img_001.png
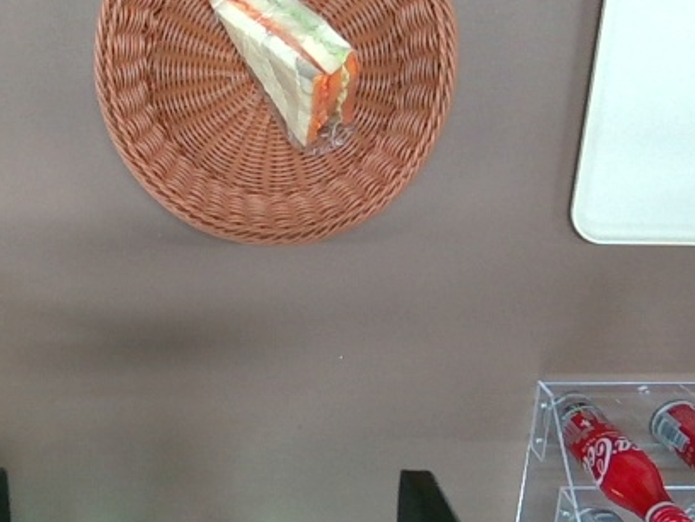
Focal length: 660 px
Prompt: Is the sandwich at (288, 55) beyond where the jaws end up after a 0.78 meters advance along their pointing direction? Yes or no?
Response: No

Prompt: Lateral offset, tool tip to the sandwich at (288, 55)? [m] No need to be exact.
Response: Right 0.04 meters

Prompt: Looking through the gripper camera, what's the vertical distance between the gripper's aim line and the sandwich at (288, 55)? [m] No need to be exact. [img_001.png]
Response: Up 0.15 meters

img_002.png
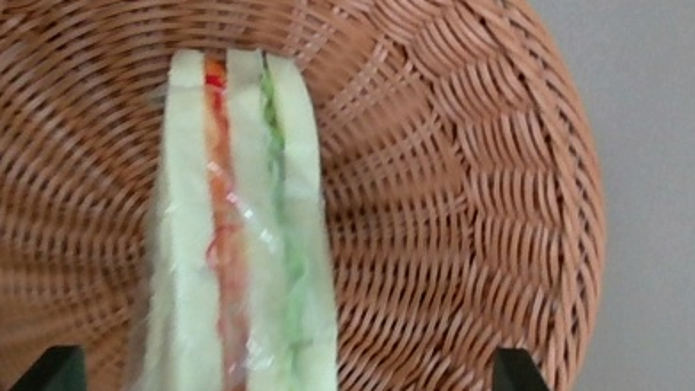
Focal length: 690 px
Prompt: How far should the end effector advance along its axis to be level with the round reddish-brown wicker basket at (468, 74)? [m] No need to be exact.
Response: 0.10 meters

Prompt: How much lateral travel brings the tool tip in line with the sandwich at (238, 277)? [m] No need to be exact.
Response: Left 0.02 meters

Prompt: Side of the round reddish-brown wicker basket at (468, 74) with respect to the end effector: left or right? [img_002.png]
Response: Right

